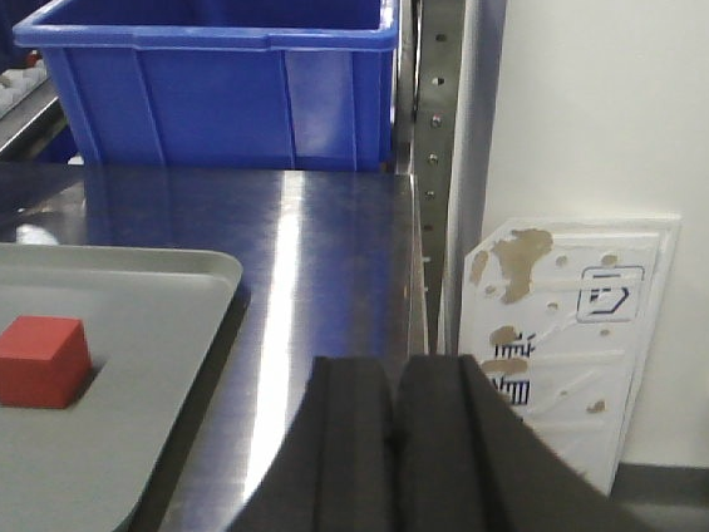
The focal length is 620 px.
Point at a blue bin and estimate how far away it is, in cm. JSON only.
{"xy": [191, 57], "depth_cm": 57.4}
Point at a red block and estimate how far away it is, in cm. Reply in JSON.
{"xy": [40, 356], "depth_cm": 31.3}
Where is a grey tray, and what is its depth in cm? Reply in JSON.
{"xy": [72, 469], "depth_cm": 29.9}
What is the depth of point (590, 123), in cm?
82.3
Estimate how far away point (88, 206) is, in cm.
54.6
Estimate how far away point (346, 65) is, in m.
0.577
